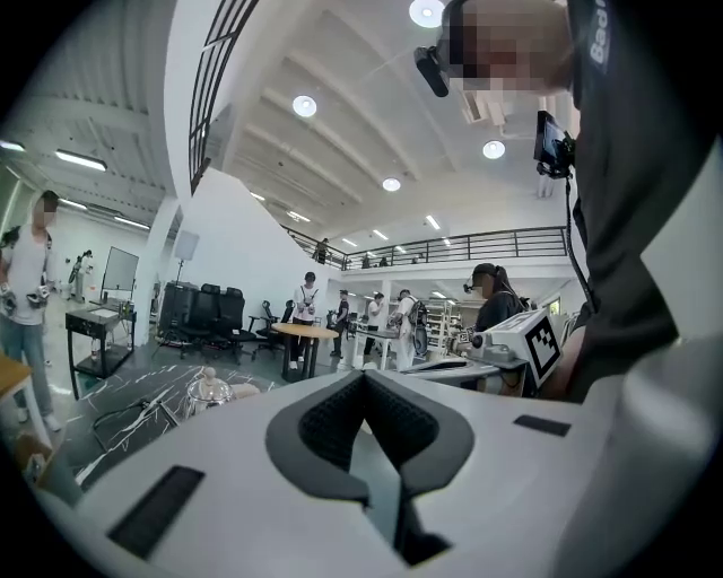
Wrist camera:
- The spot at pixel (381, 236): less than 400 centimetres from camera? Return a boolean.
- false
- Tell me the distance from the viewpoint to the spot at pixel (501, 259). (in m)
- 3.43 metres
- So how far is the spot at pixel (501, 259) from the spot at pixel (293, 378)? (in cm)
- 496 centimetres
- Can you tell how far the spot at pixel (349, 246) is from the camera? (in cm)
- 889 centimetres
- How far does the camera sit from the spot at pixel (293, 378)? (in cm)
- 221 centimetres
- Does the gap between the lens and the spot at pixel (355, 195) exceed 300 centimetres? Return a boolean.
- true
